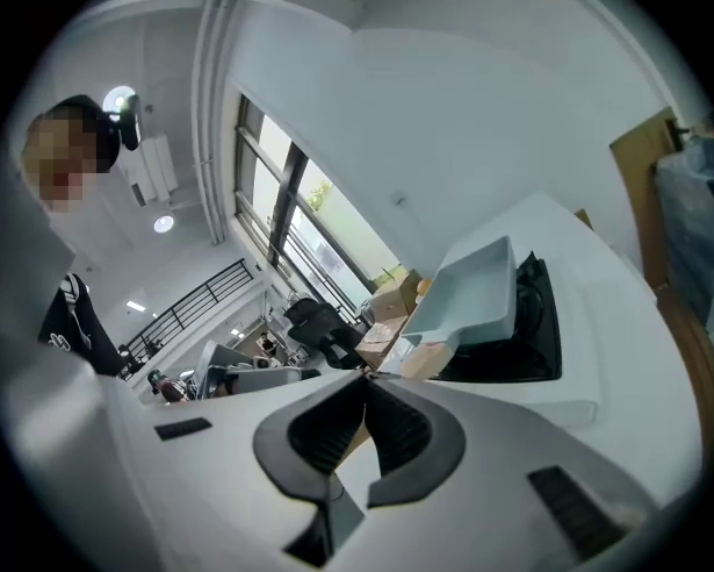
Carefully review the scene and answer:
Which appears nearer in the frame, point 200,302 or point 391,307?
point 391,307

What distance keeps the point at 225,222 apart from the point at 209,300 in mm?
2423

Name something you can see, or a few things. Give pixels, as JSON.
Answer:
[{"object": "pan", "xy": [478, 293]}]

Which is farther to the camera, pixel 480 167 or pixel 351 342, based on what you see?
pixel 351 342

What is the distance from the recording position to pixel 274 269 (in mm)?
4603

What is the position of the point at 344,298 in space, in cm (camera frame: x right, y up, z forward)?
(-23.4, -22.3, 319.4)

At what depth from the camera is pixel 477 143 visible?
27.66 inches

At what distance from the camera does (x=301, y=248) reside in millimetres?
3094

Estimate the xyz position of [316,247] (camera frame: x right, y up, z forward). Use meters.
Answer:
(-0.674, 0.643, 2.833)

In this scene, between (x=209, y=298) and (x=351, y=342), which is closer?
(x=351, y=342)

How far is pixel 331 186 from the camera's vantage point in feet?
6.309

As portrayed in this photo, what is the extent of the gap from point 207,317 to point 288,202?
169.89 inches

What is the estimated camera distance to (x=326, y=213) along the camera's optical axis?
7.339 feet

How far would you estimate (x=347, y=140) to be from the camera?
1160 mm

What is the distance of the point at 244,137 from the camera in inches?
88.12

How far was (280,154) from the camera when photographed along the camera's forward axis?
2119mm

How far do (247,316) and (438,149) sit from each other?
7.227 metres

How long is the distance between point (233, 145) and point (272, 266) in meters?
3.066
